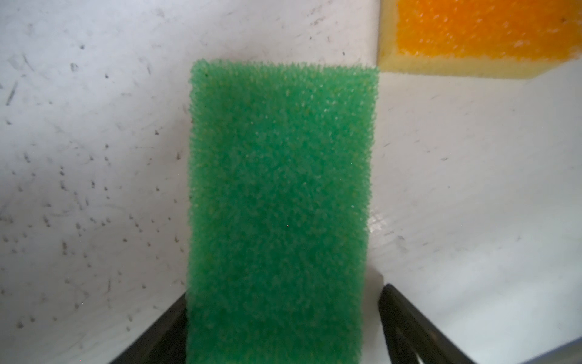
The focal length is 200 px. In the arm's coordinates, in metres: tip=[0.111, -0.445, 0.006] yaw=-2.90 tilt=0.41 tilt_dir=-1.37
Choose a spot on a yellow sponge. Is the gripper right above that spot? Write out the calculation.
Yellow sponge: pixel (483, 38)
Spot straight below the gripper: (290, 291)
Offset right in the image ≈ 0.071 m
Offset up in the image ≈ 0.099 m
Image right, in the arm's axes = (cos(yaw), sin(yaw)) = (cos(-2.90), sin(-2.90)) = (-0.971, -0.239)
Image up, in the arm's axes = (-sin(yaw), cos(yaw)) = (0.239, -0.971)
Move = offset right * image right + offset up * image up = 0.071 * (-0.971, -0.239) + 0.099 * (0.239, -0.971) = (-0.045, -0.113) m
New position = tip + move = (0.111, -0.445) + (-0.045, -0.113) = (0.066, -0.558) m
Length of the move = sqrt((-0.045)^2 + (-0.113)^2) = 0.122 m
Lined up (within 0.02 m)? 0.122 >= 0.02, so no
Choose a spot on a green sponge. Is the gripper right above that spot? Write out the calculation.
Green sponge: pixel (283, 126)
Spot straight below the gripper: (290, 291)
Offset right in the image ≈ -0.001 m
Offset up in the image ≈ 0.069 m
Image right, in the arm's axes = (cos(yaw), sin(yaw)) = (cos(-2.90), sin(-2.90)) = (-0.971, -0.239)
Image up, in the arm's axes = (-sin(yaw), cos(yaw)) = (0.239, -0.971)
Move = offset right * image right + offset up * image up = -0.001 * (-0.971, -0.239) + 0.069 * (0.239, -0.971) = (0.017, -0.067) m
New position = tip + move = (0.111, -0.445) + (0.017, -0.067) = (0.128, -0.512) m
Length of the move = sqrt(0.017^2 + (-0.067)^2) = 0.069 m
Lined up (within 0.02 m)? 0.069 >= 0.02, so no
